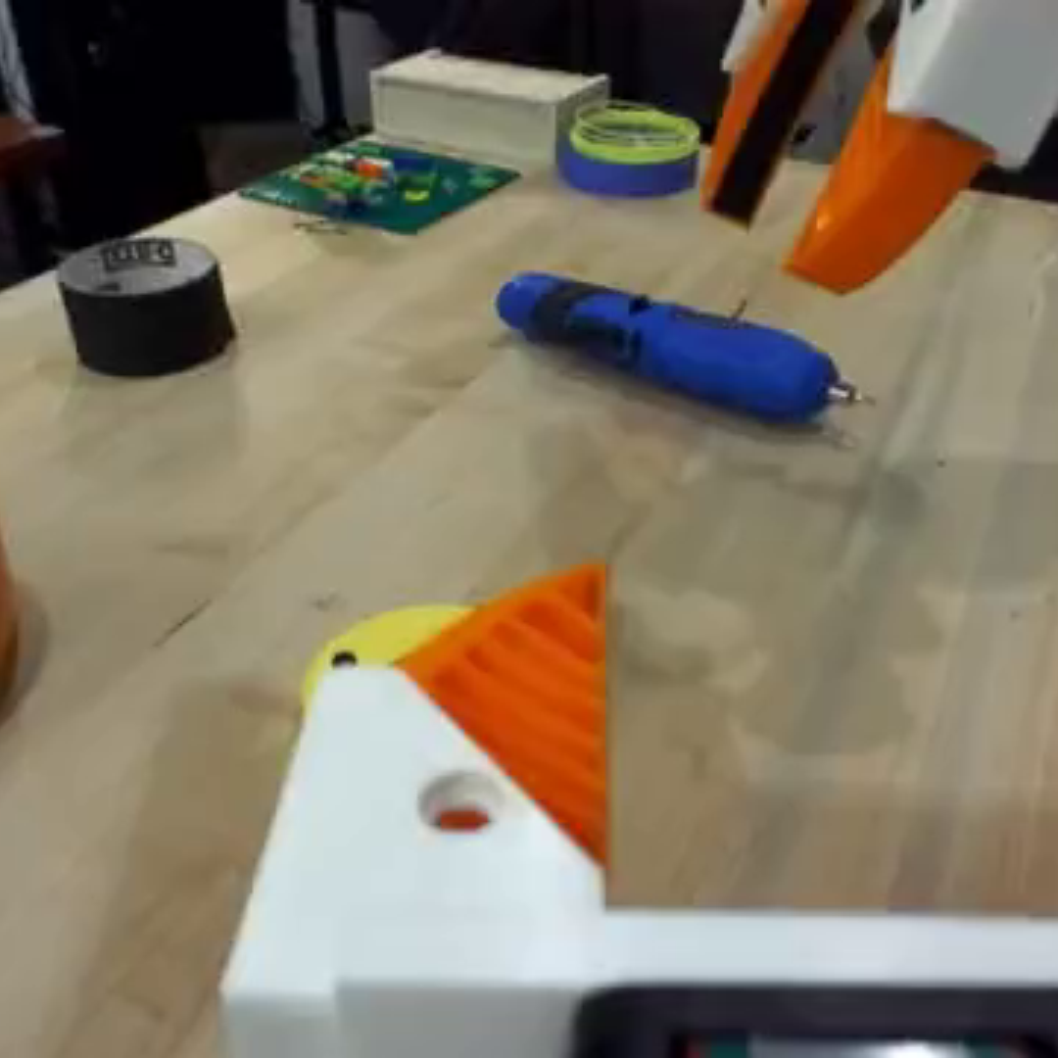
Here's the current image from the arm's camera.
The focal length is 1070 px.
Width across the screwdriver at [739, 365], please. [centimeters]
4.2 centimeters
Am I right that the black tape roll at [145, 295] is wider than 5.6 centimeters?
yes
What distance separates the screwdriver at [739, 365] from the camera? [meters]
0.554 meters
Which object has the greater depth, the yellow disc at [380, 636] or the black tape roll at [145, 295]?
the black tape roll
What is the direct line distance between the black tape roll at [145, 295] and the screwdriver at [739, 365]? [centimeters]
31.7 centimeters
